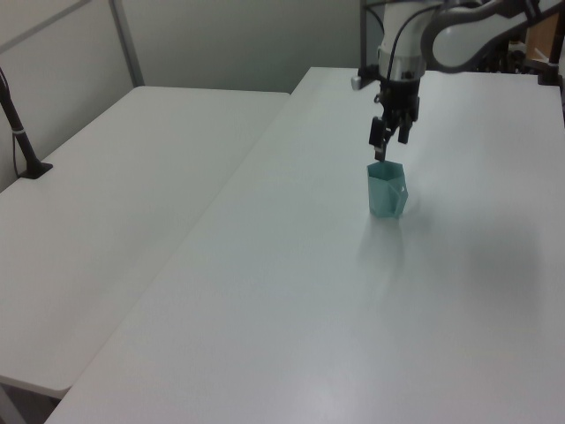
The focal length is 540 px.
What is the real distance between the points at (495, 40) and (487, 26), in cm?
2.6
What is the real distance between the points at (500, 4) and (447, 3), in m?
0.124
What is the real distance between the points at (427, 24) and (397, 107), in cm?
16.2
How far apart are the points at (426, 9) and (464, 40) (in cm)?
12.2
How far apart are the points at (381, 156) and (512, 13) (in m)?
0.370
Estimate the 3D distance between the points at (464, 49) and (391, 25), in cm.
15.9
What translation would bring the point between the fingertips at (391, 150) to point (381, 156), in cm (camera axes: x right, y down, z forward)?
-2.8, 1.7, -4.1
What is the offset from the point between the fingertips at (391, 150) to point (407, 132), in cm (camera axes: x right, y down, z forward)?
3.5, -4.0, 0.5
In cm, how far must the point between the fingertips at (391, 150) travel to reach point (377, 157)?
5.5
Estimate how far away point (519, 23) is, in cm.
82.7
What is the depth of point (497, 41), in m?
0.849
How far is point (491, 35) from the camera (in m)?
0.843
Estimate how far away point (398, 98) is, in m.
1.032
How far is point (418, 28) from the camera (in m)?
0.946
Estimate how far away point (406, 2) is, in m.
0.923
